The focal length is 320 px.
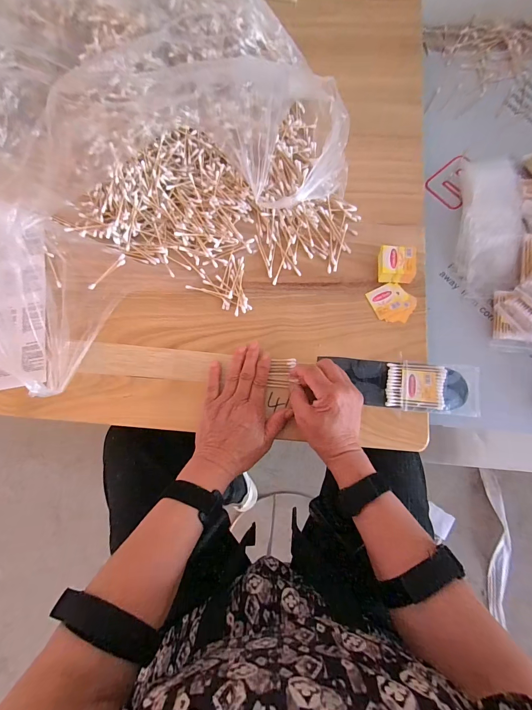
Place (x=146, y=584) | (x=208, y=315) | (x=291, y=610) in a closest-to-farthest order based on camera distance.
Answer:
(x=146, y=584) → (x=291, y=610) → (x=208, y=315)

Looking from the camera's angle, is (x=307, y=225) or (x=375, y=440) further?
(x=307, y=225)

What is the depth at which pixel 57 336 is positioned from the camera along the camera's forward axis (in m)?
0.440

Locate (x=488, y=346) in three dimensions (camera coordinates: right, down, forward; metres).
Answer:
(0.334, -0.013, 0.473)

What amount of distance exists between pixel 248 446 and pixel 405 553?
0.188m

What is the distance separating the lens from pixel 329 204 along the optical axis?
0.461 metres

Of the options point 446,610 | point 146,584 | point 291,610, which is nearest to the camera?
point 446,610

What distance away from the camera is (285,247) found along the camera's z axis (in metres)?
0.461

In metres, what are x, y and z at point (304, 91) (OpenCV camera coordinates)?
(0.061, -0.418, 0.509)

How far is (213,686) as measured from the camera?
0.177 meters

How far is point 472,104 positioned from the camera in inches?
22.07

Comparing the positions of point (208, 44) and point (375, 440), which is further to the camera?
point (208, 44)

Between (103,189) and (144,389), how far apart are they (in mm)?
299

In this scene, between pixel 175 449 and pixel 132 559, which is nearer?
pixel 132 559

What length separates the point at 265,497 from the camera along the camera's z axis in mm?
867

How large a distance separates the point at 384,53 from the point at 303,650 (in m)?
0.775

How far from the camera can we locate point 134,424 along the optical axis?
41.5cm

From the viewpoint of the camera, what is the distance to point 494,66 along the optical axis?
1.870ft

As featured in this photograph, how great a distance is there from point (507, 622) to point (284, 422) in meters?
0.905

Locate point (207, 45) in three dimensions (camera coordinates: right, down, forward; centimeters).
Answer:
(-8.8, -46.3, 48.3)

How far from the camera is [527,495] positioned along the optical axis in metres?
0.825

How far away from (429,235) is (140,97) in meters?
0.480

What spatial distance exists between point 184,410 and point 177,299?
6.23 inches
